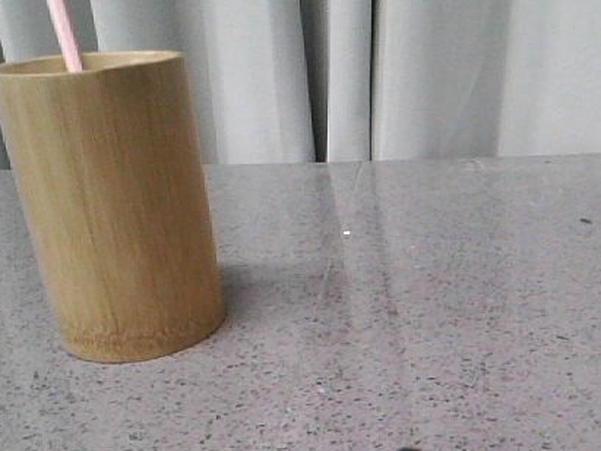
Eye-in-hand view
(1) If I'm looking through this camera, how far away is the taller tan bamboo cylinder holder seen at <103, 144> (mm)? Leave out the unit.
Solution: 290
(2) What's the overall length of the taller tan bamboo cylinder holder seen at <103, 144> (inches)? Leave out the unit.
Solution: 5.8
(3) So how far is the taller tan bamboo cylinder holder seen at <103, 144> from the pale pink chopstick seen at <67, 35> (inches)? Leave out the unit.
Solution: 3.2
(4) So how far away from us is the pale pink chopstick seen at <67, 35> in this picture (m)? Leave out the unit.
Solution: 0.333
